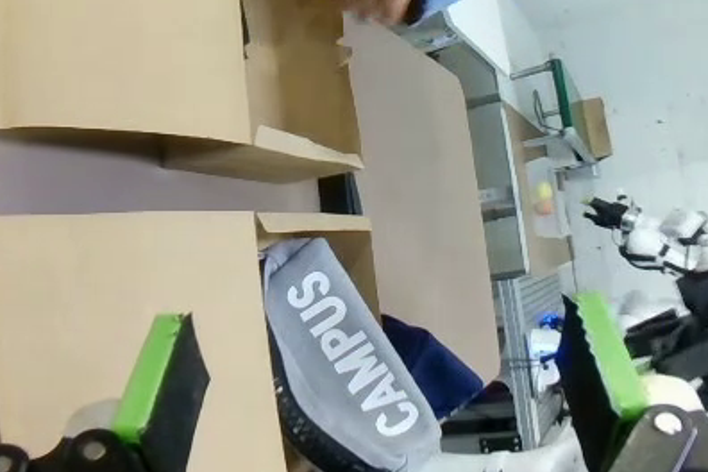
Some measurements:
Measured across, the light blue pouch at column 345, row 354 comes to 3.6 inches.
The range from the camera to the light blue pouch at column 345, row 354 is 19.9 inches.
